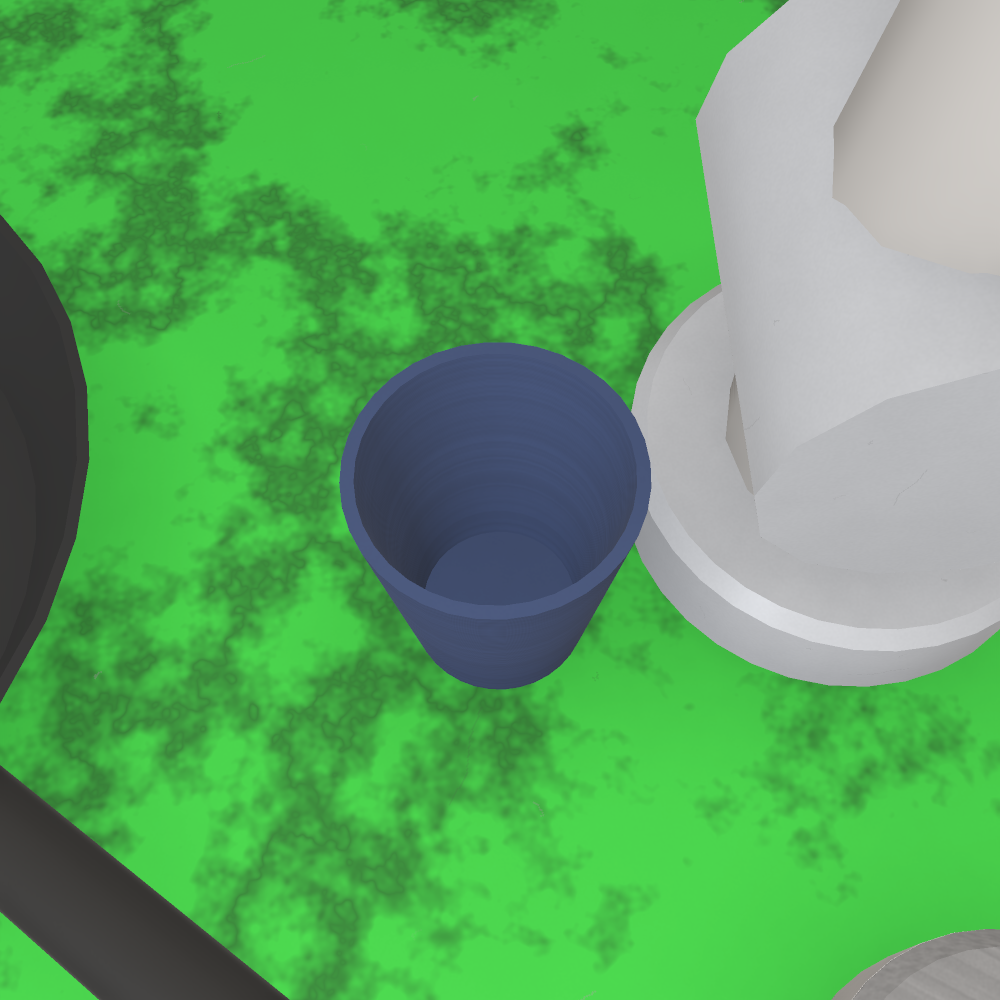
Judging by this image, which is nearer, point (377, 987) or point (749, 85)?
point (749, 85)

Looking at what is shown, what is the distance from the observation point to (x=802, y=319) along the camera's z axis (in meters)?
0.223

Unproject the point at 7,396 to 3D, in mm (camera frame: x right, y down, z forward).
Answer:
(-141, -30, 354)

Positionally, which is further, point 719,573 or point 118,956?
point 719,573

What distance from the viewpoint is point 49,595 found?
11.16 inches

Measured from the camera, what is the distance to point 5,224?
1.085 ft

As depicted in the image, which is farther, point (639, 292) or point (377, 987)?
point (639, 292)

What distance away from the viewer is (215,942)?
0.807ft

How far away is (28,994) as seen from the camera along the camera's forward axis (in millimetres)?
288

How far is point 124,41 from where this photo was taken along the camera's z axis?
42.2 cm

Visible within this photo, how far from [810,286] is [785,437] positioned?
28 mm

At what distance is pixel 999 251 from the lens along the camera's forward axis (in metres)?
0.199

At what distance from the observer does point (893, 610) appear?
0.290 meters

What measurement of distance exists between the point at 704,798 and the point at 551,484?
8.7cm

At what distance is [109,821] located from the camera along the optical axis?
12.02 inches

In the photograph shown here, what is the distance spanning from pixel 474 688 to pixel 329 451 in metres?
0.081

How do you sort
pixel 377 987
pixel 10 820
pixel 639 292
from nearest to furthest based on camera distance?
pixel 10 820
pixel 377 987
pixel 639 292

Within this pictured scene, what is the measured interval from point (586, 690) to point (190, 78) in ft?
0.811

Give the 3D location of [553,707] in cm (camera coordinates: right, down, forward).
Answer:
(1.4, 5.3, 31.7)

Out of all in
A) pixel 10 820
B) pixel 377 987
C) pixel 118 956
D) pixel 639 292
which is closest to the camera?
pixel 118 956

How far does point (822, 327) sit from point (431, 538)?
13.3cm

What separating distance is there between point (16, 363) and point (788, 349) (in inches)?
8.75

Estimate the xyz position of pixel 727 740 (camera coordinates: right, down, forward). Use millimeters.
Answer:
(58, 61, 312)
